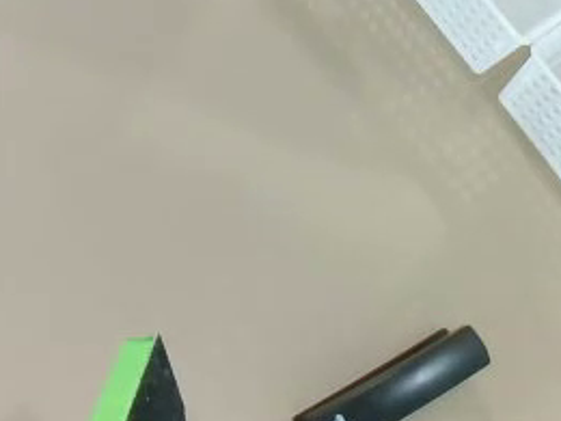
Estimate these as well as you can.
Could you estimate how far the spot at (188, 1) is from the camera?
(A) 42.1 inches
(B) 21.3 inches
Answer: (B)
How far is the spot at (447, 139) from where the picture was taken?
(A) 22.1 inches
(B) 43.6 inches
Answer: (A)
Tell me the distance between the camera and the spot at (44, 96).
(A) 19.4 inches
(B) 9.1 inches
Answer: (A)
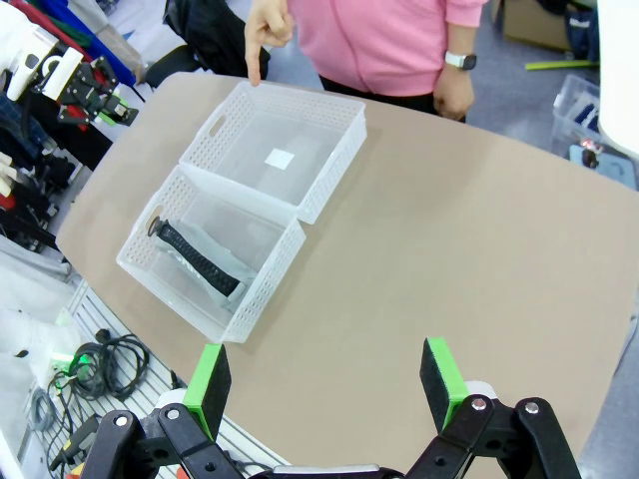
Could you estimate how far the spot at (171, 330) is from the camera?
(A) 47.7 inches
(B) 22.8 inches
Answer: (B)
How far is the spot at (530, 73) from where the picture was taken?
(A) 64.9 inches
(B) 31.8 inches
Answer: (A)
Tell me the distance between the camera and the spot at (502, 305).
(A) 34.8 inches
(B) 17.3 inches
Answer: (B)
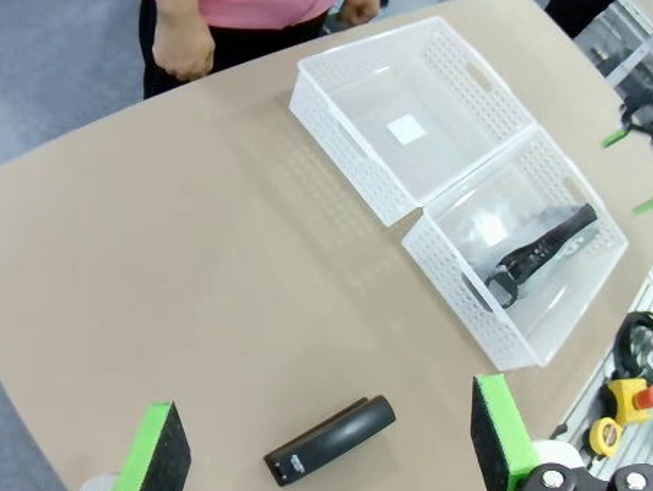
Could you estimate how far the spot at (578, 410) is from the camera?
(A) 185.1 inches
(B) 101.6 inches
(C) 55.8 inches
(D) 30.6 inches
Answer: (D)
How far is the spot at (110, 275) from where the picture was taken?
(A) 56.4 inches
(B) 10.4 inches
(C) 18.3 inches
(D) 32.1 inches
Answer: (C)
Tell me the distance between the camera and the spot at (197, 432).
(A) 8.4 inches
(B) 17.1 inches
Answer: (B)
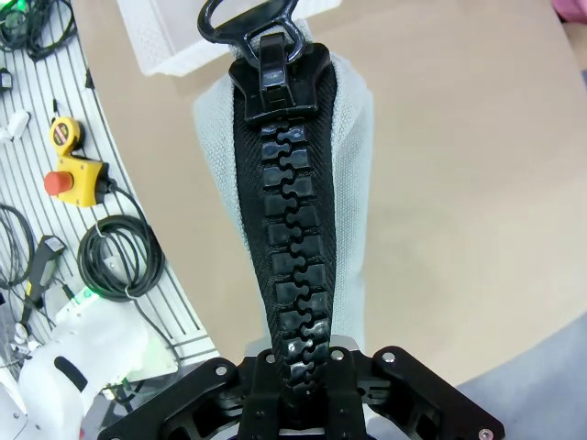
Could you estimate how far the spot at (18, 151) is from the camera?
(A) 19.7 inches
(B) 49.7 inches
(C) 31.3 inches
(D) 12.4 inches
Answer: (A)
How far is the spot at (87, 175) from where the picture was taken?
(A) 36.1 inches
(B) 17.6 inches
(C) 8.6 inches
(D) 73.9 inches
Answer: (B)
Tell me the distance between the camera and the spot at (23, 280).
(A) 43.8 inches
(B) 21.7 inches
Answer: (B)
